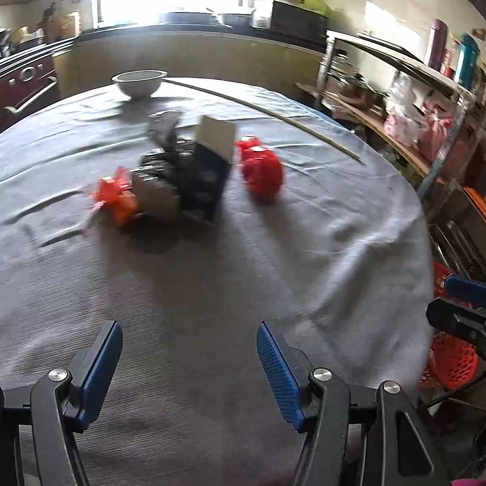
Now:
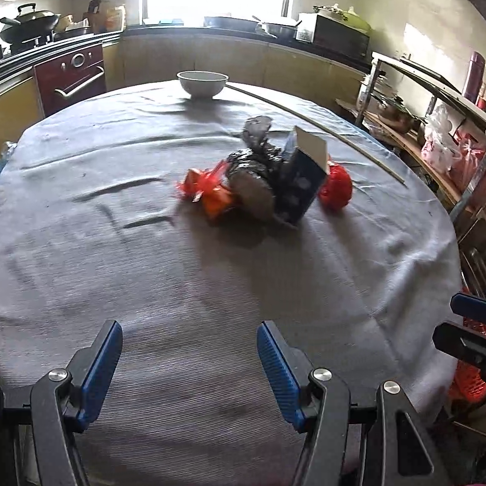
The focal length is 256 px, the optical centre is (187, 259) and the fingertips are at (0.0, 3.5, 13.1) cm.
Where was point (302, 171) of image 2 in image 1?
[206, 164]
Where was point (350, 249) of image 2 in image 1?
[283, 240]
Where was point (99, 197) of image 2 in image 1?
[25, 218]
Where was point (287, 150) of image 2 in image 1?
[193, 143]
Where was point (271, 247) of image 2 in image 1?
[184, 249]
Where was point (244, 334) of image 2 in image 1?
[146, 347]
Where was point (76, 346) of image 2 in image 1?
[2, 363]
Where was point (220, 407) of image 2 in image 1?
[119, 421]
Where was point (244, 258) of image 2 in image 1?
[151, 265]
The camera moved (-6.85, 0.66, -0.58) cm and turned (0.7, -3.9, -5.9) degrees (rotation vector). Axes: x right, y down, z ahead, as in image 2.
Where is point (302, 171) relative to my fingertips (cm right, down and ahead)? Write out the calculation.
In image 1: (206, 164)
Lens distortion: too large to triangulate
Depth ≈ 20.6 cm
Right of the camera ≈ 10.5 cm
Down from the camera ≈ -8.0 cm
From the fingertips = (right, down, depth) - fingertips = (10.5, -8.0, 20.6) - (0.0, 3.5, 13.1) = (10.5, -11.5, 7.5) cm
Would the fingertips close on that exact spot? no
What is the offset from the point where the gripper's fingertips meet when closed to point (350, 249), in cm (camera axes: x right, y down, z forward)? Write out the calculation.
In image 1: (283, 240)
Lens distortion: too large to triangulate
Depth ≈ 24.3 cm
Right of the camera ≈ 18.2 cm
Down from the camera ≈ -1.1 cm
From the fingertips = (right, down, depth) - fingertips = (18.2, -1.1, 24.3) - (0.0, 3.5, 13.1) = (18.2, -4.6, 11.2) cm
Would the fingertips close on that exact spot? no
